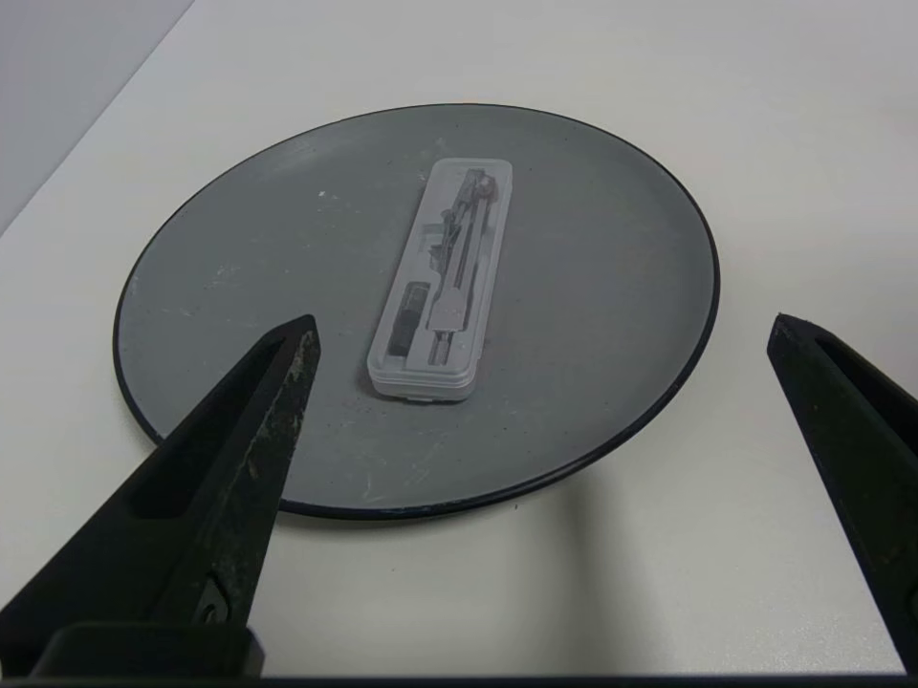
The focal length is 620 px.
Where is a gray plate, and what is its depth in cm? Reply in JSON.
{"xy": [265, 248], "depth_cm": 26.5}
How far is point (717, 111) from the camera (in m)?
0.338
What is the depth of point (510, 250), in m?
0.257
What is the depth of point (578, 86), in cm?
36.8
